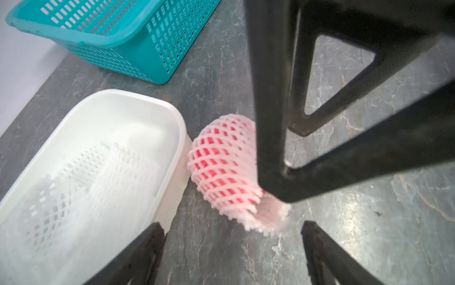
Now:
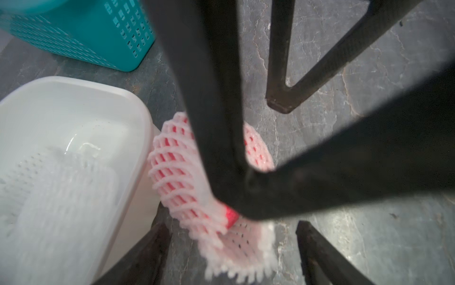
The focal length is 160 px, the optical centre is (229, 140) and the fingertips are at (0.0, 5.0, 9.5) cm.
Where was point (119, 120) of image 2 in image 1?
[157, 124]
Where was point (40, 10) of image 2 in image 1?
[114, 44]
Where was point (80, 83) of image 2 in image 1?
[132, 95]
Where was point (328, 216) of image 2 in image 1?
[321, 211]
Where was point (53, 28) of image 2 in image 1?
[113, 52]
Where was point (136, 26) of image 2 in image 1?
[171, 49]
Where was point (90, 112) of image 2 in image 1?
[134, 117]
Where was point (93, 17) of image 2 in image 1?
[144, 45]
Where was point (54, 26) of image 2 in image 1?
[115, 51]
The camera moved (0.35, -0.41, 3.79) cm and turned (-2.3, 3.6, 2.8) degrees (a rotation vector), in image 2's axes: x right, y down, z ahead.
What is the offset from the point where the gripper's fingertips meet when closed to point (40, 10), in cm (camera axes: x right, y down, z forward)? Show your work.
In image 1: (114, 44)
Lens distortion: small
With the camera's turn undone = (114, 44) rotated by (2.3, -3.6, -2.8) degrees = (90, 36)
Shift in x = 90 − 40 = 50 px
Pixels from centre = 90 − 229 = -139 px
Depth = (focal length × move right − pixels from centre × move ahead) / shift = (160 × 0.35 − (-139) × 3.79) / 50 = (56 − (-526.81)) / 50 = 582.81 / 50 = 11.7 cm
Right of the camera ≈ -13.9 cm
Down from the camera ≈ -8.9 cm
Offset = (right, down, depth) − fingertips = (-13.9, -8.9, 11.7) − (0.0, 5.0, 9.5) = (-13.9, -13.9, 2.2) cm
Between the fingers? no
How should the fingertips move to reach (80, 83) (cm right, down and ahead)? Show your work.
In image 1: (132, 95)
Lens distortion: small
With the camera's turn undone = (132, 95) rotated by (2.3, -3.6, -2.8) degrees = (114, 91)
Shift in x = 114 − 80 = 34 px
Pixels from centre = 114 − 229 = -115 px
Depth = (focal length × move right − pixels from centre × move ahead) / shift = (160 × 0.35 − (-115) × 3.79) / 34 = (56 − (-435.85)) / 34 = 491.85 / 34 = 14.5 cm
Right of the camera ≈ -13.5 cm
Down from the camera ≈ -4.8 cm
Offset = (right, down, depth) − fingertips = (-13.5, -4.8, 14.5) − (0.0, 5.0, 9.5) = (-13.5, -9.8, 5.0) cm
Between the fingers? no
